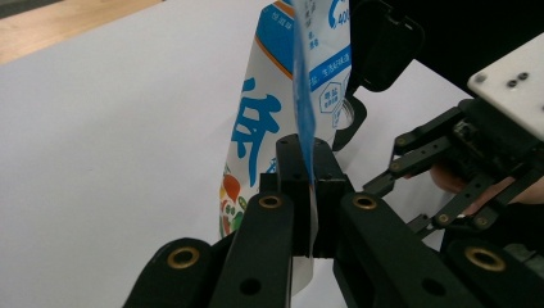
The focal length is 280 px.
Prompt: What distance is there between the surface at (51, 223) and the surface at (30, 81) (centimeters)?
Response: About 17 cm

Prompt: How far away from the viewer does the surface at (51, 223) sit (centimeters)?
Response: About 23 cm

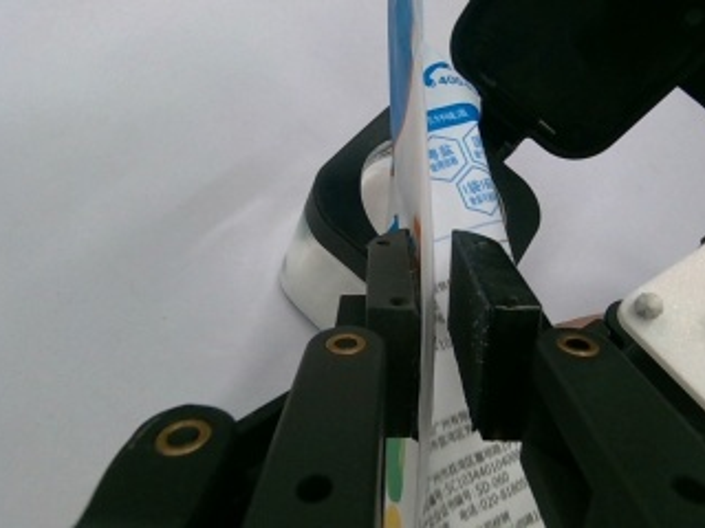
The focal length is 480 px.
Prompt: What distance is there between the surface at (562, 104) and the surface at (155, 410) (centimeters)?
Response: About 19 cm

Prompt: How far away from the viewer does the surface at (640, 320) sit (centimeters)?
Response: About 10 cm

